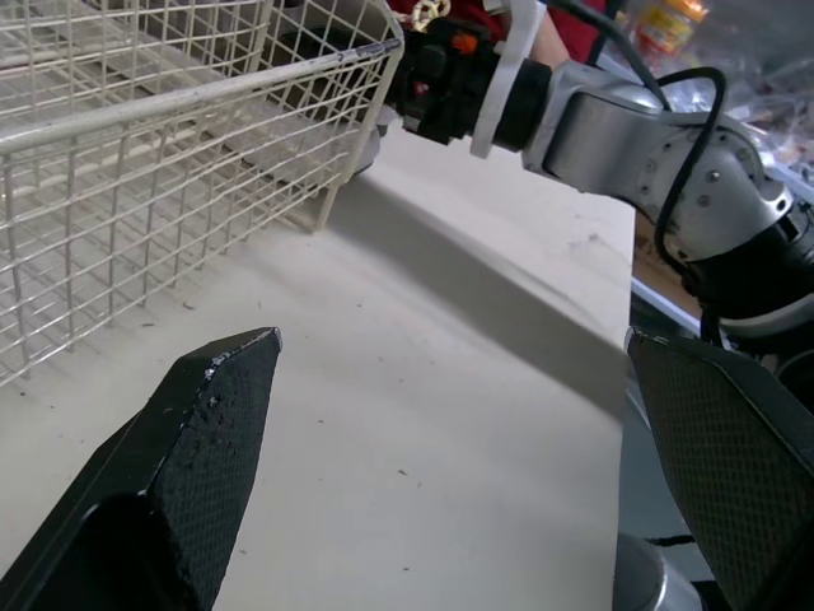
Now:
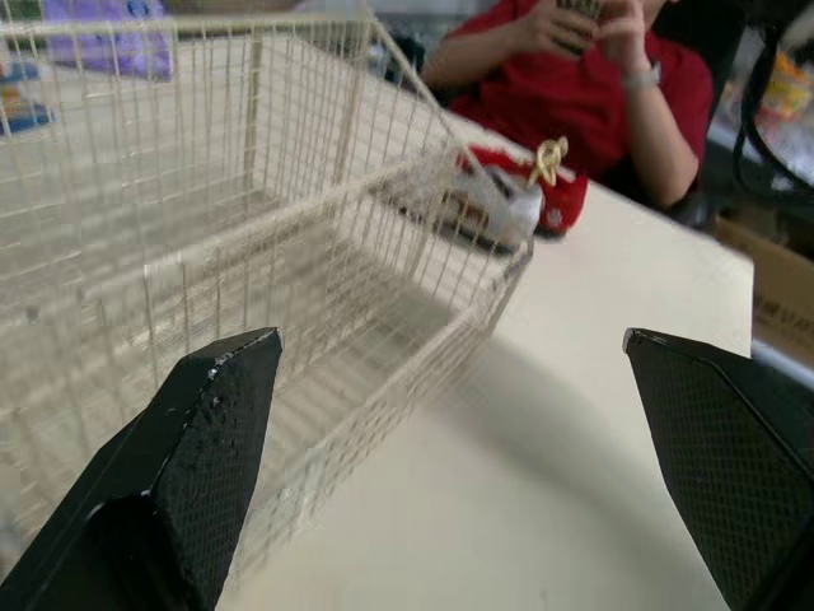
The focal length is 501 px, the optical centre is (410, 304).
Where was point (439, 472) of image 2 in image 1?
hidden
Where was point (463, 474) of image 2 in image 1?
[307, 349]
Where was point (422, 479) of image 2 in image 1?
hidden
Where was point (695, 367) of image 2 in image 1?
on the gripper
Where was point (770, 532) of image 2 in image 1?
on the gripper
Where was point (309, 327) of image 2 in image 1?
[102, 164]
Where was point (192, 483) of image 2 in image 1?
on the gripper
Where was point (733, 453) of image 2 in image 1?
on the gripper
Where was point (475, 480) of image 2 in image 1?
[322, 357]
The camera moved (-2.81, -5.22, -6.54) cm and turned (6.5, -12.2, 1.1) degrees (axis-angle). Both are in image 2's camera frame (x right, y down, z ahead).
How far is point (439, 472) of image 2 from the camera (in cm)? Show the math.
In image 1: hidden, so can't triangulate
Estimated depth: about 28.3 cm
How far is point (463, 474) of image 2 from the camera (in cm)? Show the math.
In image 1: (307, 349)
Lens distortion: small
Corrected for the turn = (307, 349) rotated by (-6.5, 12.2, -1.1) degrees = (416, 407)
Disparity in y = 407 - 474 = -67 px
Pixels from centre = 407 - 304 = 103 px
Depth = (focal length * move down - pixels from centre * move ahead) / disparity = (501 * (-5.22) - 103 * (-6.54)) / (-67) = (-2615.22 - (-673.62)) / (-67) = -1941.6 / (-67) = 29.0 cm
